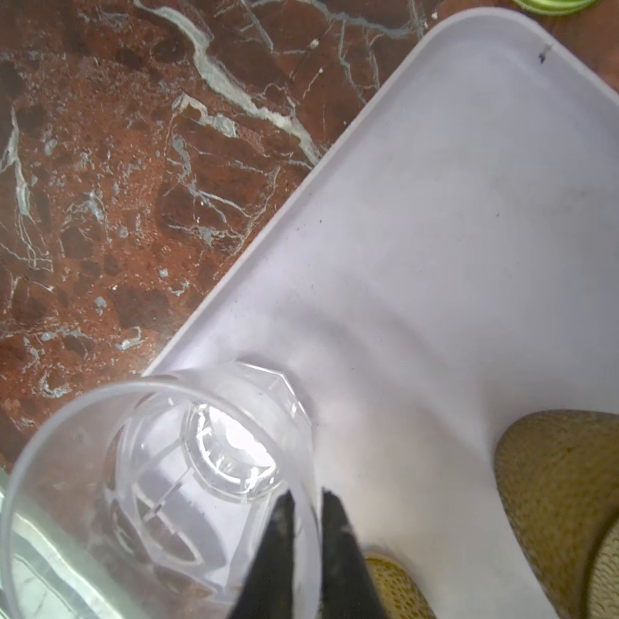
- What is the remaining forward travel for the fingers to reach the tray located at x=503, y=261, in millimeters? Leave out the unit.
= 93
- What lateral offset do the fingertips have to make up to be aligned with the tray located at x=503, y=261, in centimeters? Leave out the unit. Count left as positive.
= -9
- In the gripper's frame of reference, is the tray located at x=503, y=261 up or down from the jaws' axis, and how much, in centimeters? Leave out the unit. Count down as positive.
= -4
